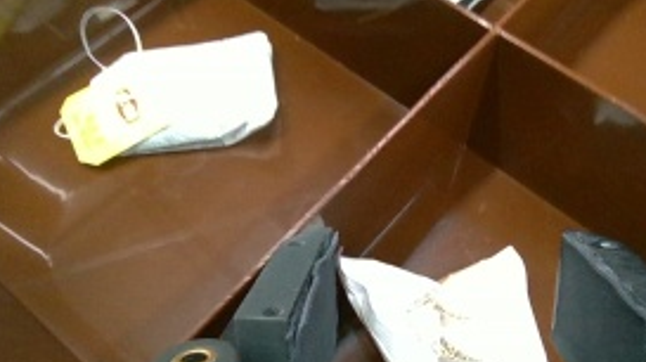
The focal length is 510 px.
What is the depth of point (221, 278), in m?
0.144
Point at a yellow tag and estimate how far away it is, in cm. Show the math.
Pixel: (112, 121)
Edge pixels: (72, 137), (140, 99)
Apparent size = √((140 - 72)² + (137 - 99)²) = 78 px
Actual size ≈ 2.3 cm
Distance = focal length · actual size / apparent size = 510 · 2.3 / 78 = 15.0 cm
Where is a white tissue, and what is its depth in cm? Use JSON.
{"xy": [453, 327], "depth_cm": 11.1}
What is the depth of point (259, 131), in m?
0.164
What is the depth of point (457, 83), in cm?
12.5
